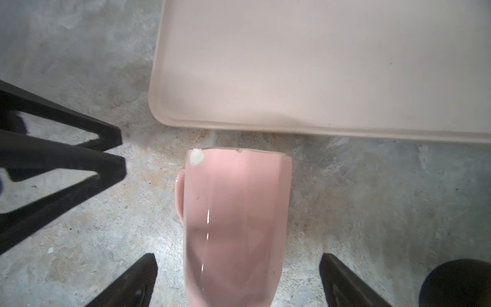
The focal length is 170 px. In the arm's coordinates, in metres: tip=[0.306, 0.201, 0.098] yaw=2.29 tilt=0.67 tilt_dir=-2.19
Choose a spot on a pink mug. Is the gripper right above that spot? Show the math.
Pink mug: pixel (232, 184)
Where the gripper would land: (254, 230)
Gap right in the picture ≈ -0.005 m
Gap up in the picture ≈ 0.039 m
Picture right, in the arm's axes = (cos(yaw), sin(yaw)) = (cos(2.29), sin(2.29)) = (-0.659, 0.752)
Picture up, in the arm's axes = (-sin(yaw), cos(yaw)) = (-0.752, -0.659)
Move = gap right × picture right + gap up × picture up = -0.005 × (-0.659, 0.752) + 0.039 × (-0.752, -0.659) = (-0.026, -0.029) m
New position = tip + move = (0.306, 0.201) + (-0.026, -0.029) = (0.280, 0.172) m
Length of the move = √((-0.026)² + (-0.029)²) = 0.039 m
Lined up (within 0.02 m)? 0.039 ≥ 0.02, so no
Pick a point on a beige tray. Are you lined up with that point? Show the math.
Beige tray: pixel (381, 68)
Where the gripper would land: (254, 230)
Gap right in the picture ≈ 0.134 m
Gap up in the picture ≈ 0.154 m
Picture right, in the arm's axes = (cos(yaw), sin(yaw)) = (cos(2.29), sin(2.29)) = (-0.659, 0.752)
Picture up, in the arm's axes = (-sin(yaw), cos(yaw)) = (-0.752, -0.659)
Move = gap right × picture right + gap up × picture up = 0.134 × (-0.659, 0.752) + 0.154 × (-0.752, -0.659) = (-0.204, -0.001) m
New position = tip + move = (0.306, 0.201) + (-0.204, -0.001) = (0.102, 0.200) m
Length of the move = √((-0.204)² + (-0.001)²) = 0.204 m
Lined up (within 0.02 m)? 0.204 ≥ 0.02, so no
